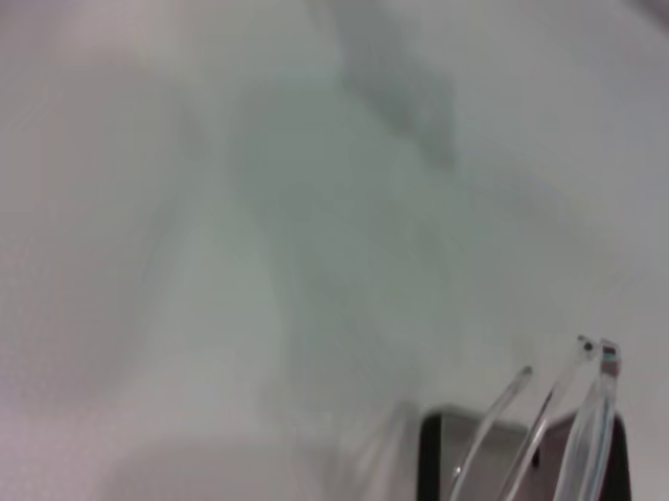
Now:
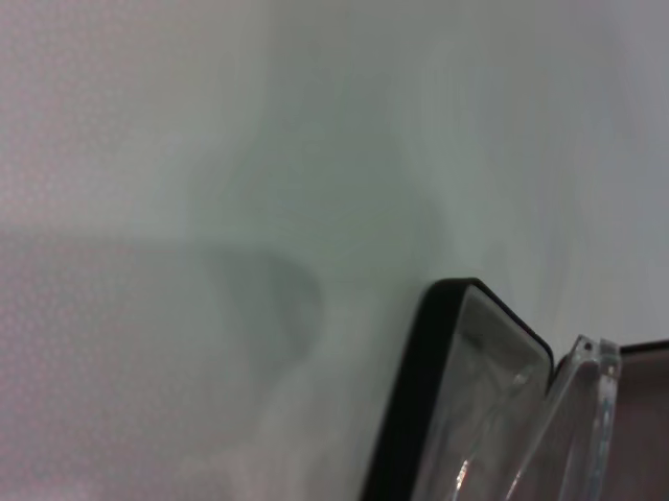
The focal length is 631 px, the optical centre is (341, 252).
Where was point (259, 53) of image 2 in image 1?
[280, 331]
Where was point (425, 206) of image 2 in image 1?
[407, 364]
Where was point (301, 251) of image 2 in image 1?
[333, 423]
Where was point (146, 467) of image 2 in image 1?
out of view
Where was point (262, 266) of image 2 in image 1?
[313, 440]
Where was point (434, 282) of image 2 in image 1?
[428, 408]
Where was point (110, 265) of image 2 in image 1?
[237, 468]
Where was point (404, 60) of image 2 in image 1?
[365, 288]
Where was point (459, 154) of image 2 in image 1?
[422, 323]
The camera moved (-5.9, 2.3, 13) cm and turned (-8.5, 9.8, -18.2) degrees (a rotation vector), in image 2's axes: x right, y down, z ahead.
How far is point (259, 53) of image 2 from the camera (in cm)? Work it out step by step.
Same point in image 1: (280, 331)
Lens distortion: small
With the camera's turn undone = (280, 331) rotated by (8.5, -9.8, 18.2) degrees = (163, 198)
Shift in y = 198 - 53 = 145 px
Pixels from centre = 198 - 252 = -54 px
Depth = (focal length * move down - pixels from centre * move ahead) / shift = (631 * 2.3 - (-54) * 13) / 145 = (1451.3 - (-702)) / 145 = 2153.3 / 145 = 14.9 cm
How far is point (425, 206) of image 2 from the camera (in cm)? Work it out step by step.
Same point in image 1: (407, 364)
Lens distortion: small
With the camera's turn undone = (407, 364) rotated by (8.5, -9.8, 18.2) degrees = (277, 268)
Shift in x = 277 - 425 = -148 px
Pixels from centre = 277 - 341 = -64 px
Depth = (focal length * move right - pixels from centre * move ahead) / shift = (631 * (-5.9) - (-64) * 13) / (-148) = (-3722.9 - (-832)) / (-148) = -2890.9 / (-148) = 19.5 cm
